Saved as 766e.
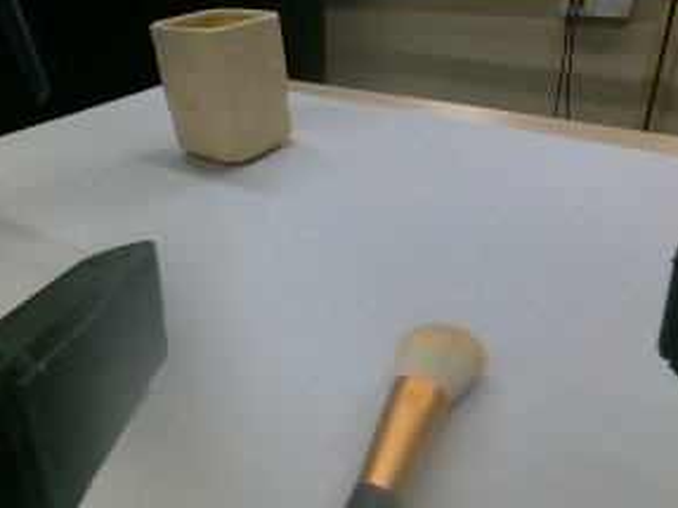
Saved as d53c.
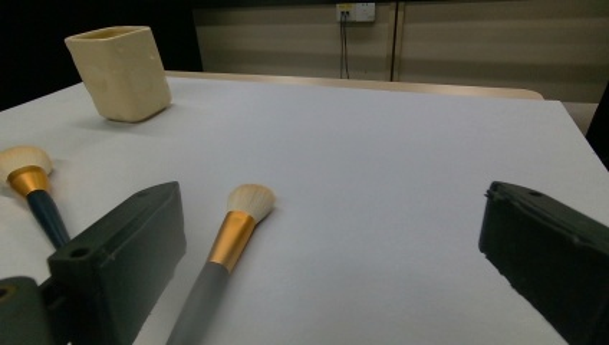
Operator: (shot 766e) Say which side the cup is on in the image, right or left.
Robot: left
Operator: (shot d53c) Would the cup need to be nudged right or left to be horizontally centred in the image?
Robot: right
